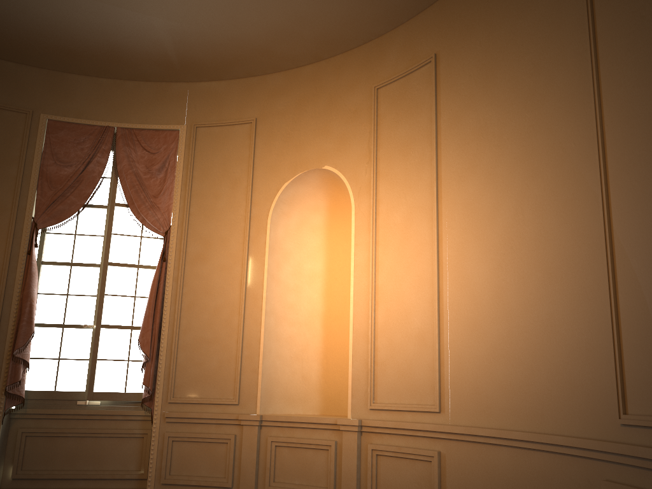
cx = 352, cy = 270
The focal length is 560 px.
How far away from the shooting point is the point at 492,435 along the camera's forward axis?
348 centimetres

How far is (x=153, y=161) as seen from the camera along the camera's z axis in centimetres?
574

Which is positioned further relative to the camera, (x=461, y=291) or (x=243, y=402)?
(x=243, y=402)

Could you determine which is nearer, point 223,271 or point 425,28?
point 425,28

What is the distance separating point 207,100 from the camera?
589 cm

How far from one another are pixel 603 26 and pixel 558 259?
1.24 m

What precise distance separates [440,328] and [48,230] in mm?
4131

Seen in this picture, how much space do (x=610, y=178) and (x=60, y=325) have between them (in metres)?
5.05

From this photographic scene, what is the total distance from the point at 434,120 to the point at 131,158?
3.21 m

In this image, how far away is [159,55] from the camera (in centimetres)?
549

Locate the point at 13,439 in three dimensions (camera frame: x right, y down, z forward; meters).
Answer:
(-3.16, 1.57, 5.27)

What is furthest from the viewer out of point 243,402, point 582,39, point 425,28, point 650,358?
point 243,402

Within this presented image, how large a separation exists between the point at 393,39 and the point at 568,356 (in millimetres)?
3294

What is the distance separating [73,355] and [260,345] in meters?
1.91

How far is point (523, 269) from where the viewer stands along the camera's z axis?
3.47m

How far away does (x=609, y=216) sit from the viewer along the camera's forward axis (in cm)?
279

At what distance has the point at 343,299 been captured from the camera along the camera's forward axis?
5.38 metres

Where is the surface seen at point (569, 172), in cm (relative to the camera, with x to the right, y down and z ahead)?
(121, -55, 315)

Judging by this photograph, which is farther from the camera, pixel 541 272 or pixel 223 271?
pixel 223 271

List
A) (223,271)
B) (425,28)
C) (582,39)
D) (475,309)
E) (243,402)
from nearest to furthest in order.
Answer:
(582,39)
(475,309)
(425,28)
(243,402)
(223,271)

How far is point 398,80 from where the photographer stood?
487 cm

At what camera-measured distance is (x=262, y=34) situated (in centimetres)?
514

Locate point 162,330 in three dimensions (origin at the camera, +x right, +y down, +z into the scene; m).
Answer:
(-1.81, 0.57, 5.39)
